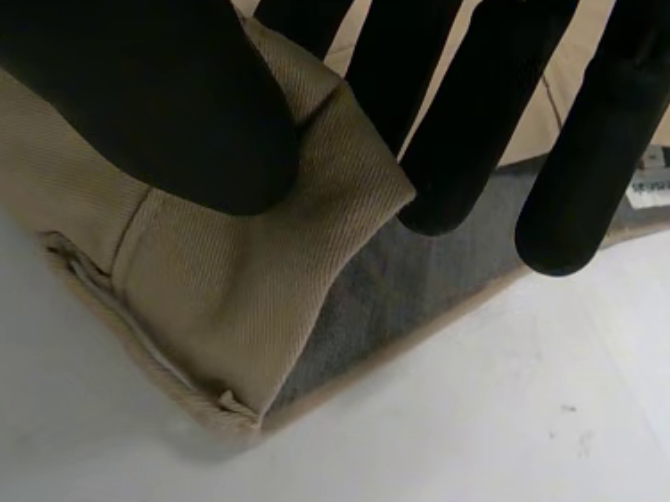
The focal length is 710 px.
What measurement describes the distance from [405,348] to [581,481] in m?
0.073

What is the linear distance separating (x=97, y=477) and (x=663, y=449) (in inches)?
7.47

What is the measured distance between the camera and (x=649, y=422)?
0.787ft

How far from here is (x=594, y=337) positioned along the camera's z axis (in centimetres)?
24.1

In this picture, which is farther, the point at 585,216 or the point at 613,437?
the point at 613,437

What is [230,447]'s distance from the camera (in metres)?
0.157

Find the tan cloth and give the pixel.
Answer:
[225,278]

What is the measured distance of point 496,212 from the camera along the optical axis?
238 millimetres

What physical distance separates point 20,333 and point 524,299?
0.153 meters

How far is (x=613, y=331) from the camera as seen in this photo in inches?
9.78

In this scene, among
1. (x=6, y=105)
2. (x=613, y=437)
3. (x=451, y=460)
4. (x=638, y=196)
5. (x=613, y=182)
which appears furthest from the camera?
(x=638, y=196)

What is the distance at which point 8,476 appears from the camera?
0.132 metres

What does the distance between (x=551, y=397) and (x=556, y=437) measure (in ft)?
0.040

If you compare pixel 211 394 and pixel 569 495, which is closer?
pixel 211 394

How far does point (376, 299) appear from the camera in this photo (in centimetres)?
19.6

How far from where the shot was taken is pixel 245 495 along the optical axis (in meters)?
0.155

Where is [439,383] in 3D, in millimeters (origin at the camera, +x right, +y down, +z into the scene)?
(29, 37, 196)

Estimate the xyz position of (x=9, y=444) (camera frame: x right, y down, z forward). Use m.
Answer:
(-0.062, 0.037, 0.134)
